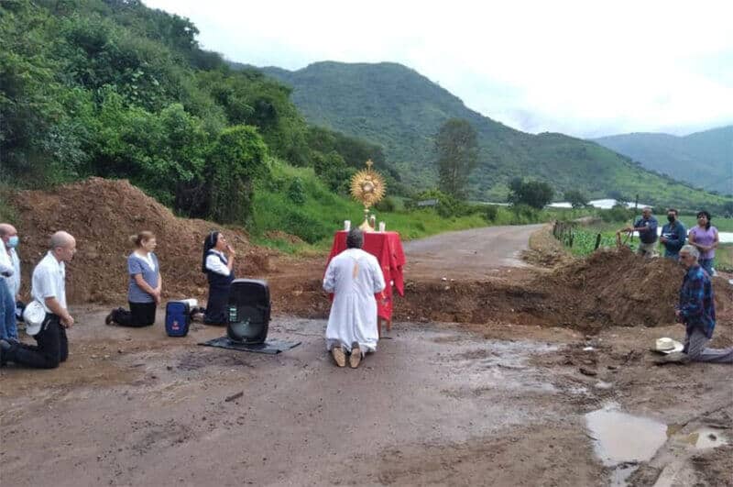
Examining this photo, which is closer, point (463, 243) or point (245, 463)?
point (245, 463)

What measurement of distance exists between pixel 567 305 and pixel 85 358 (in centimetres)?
789

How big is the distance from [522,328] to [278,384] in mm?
4639

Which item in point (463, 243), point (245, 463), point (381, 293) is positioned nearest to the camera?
point (245, 463)

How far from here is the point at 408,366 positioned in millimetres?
7066

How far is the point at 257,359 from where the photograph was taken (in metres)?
7.07

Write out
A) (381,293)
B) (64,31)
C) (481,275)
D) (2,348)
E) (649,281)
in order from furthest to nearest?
(64,31)
(481,275)
(649,281)
(381,293)
(2,348)

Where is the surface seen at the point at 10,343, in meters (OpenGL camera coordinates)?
(-3.84, -1.08, -6.26)

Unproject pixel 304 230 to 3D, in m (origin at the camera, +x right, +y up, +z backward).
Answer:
(-2.39, 0.49, -22.41)

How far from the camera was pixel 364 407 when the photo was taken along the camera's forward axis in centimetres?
561

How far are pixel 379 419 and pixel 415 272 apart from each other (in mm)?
9547

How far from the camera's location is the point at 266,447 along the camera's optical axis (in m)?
4.64

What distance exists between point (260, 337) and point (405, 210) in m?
32.8

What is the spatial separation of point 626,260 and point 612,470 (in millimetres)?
7621

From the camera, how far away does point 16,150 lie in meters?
12.2

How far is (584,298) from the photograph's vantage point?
422 inches

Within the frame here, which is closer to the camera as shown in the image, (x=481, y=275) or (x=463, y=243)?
(x=481, y=275)

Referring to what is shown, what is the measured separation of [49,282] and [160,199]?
36.2ft

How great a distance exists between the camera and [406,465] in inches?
172

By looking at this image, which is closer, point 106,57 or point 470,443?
point 470,443

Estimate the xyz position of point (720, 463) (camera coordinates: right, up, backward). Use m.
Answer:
(2.69, -1.67, -4.41)

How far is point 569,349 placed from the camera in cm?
800

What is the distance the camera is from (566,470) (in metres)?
4.34
